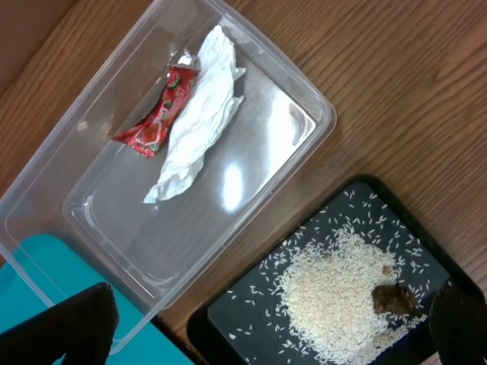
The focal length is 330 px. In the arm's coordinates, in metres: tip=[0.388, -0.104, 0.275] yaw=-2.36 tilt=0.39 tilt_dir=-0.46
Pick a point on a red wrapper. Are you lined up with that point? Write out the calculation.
Red wrapper: pixel (145, 137)
Spot straight below the gripper: (305, 196)
Offset right in the image: about -0.181 m
Offset up in the image: about 0.066 m
Image right, in the arm's axes = (cos(yaw), sin(yaw)) = (cos(-2.36), sin(-2.36)) = (-0.710, -0.704)
Image up, in the arm's axes = (-sin(yaw), cos(yaw)) = (0.704, -0.710)
Move = offset right * image right + offset up * image up = -0.181 * (-0.710, -0.704) + 0.066 * (0.704, -0.710) = (0.175, 0.081) m
New position = tip + move = (0.388, -0.104) + (0.175, 0.081) = (0.563, -0.023) m
Distance to move = sqrt(0.175^2 + 0.081^2) = 0.193 m
Lined up (within 0.02 m)? 0.193 >= 0.02, so no
